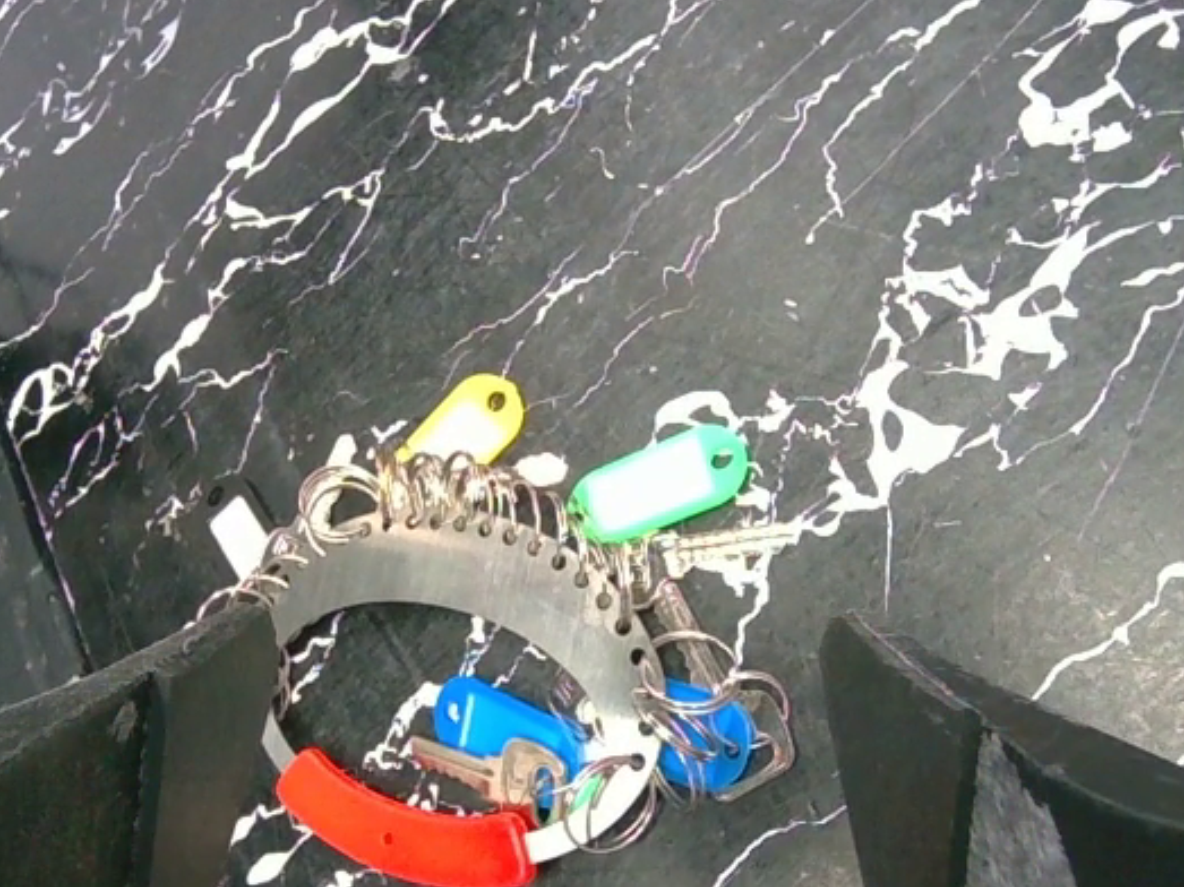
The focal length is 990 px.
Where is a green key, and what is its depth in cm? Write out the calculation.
Location: (668, 480)
Edge pixels: (579, 520), (746, 449)
Apparent size = √((746 - 579)² + (520 - 449)²) = 181 px
Physical size ≈ 4.5 cm
Depth = focal length · physical size / apparent size = 990 · 4.5 / 181 = 24.6 cm
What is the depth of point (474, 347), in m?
0.29
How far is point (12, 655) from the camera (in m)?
0.35
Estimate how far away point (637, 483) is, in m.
0.25
